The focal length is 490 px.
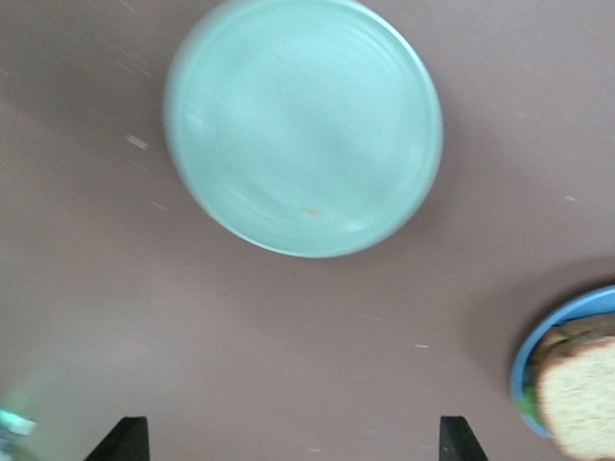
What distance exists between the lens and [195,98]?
0.38 meters

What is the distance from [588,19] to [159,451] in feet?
2.00

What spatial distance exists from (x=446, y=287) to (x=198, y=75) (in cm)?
27.0

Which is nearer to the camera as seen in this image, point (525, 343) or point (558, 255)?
point (558, 255)

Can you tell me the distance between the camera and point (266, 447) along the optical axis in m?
0.56

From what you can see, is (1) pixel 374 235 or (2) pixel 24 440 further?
(2) pixel 24 440

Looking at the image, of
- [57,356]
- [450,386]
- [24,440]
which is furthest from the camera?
[24,440]

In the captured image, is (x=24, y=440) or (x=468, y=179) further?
(x=24, y=440)

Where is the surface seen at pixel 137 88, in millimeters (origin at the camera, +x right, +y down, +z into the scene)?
(-133, -111, 392)

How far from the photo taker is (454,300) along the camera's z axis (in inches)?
17.26

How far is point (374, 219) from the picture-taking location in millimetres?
402

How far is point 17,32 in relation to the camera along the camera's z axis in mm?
385

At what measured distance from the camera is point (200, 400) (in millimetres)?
542

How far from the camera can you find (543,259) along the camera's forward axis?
408 mm

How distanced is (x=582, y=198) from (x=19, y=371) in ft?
1.97

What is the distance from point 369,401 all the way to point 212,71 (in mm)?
355

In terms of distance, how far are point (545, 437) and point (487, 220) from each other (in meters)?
0.27

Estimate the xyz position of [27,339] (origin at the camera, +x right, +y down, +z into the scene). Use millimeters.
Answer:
(-301, 118, 536)

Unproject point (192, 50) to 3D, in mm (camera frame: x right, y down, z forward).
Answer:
(-85, -134, 371)

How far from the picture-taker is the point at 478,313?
0.44 m

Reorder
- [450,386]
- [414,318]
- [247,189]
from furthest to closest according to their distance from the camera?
[450,386]
[414,318]
[247,189]

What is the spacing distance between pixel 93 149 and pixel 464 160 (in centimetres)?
30.5

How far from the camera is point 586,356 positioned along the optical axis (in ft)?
1.34
